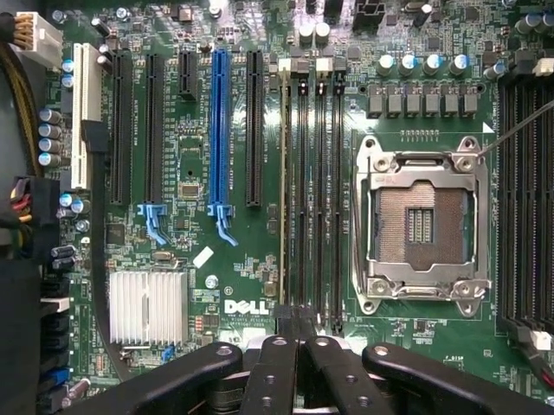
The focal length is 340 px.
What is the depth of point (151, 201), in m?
0.20
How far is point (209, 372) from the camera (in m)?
0.09
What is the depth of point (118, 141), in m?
0.20
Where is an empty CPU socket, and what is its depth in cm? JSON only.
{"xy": [421, 226], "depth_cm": 19.5}
